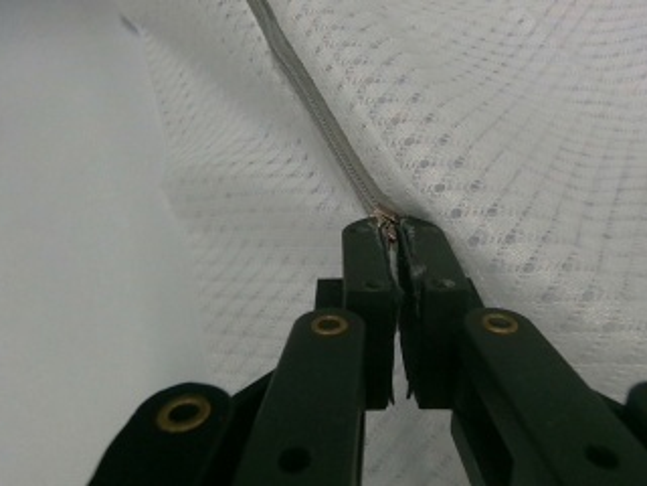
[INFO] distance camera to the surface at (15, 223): 20.4 cm
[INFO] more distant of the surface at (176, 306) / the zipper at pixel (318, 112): The surface at (176, 306)
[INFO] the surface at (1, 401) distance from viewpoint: 16.5 cm
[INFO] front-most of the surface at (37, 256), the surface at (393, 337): The surface at (393, 337)
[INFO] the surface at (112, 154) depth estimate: 20.5 cm
